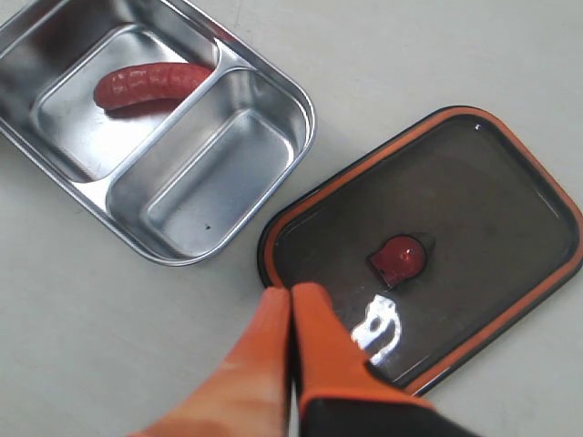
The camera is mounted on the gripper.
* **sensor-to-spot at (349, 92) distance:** 0.38 m.
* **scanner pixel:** No scanner in view.
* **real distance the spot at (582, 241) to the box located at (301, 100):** 0.23 m.
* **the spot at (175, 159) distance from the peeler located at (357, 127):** Not in frame.
